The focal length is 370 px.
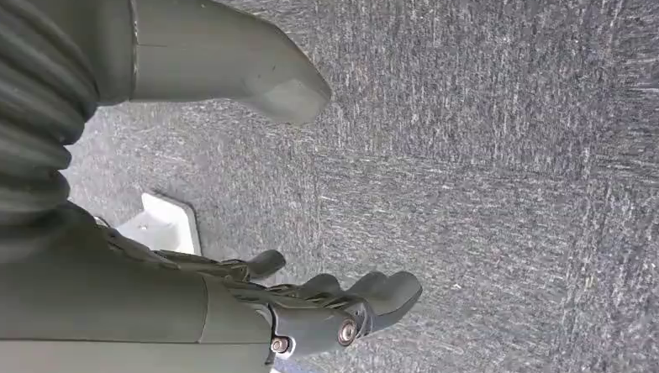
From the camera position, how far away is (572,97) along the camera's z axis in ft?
1.687

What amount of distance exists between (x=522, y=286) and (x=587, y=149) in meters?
0.267

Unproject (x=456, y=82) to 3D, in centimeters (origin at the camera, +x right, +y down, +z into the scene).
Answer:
(20.6, -17.0, 59.5)

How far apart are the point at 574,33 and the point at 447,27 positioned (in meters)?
0.172

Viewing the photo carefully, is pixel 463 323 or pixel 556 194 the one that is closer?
pixel 556 194

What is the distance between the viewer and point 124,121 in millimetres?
1239

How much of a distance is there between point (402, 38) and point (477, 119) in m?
0.187

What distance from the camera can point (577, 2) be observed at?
1.565 feet

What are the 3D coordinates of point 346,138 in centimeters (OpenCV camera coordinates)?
(3.5, -10.0, 75.3)

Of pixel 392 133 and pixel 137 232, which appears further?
pixel 137 232

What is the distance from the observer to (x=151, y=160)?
1.221 metres

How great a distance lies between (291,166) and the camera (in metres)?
0.868

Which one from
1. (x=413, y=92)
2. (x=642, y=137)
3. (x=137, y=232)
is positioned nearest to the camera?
(x=642, y=137)

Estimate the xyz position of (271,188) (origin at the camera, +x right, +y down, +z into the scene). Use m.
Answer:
(-0.151, 0.005, 0.935)

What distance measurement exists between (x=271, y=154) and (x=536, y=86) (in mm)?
575

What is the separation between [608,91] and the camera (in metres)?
0.490

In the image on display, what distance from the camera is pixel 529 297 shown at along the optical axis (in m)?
0.651

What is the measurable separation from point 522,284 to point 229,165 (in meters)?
0.745

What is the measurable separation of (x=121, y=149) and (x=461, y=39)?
1.233m

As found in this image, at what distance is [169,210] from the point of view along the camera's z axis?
47.37 inches

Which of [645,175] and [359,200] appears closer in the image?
[645,175]

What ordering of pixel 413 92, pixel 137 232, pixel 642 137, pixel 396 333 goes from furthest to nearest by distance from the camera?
pixel 137 232
pixel 396 333
pixel 413 92
pixel 642 137

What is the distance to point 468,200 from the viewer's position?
2.146 ft
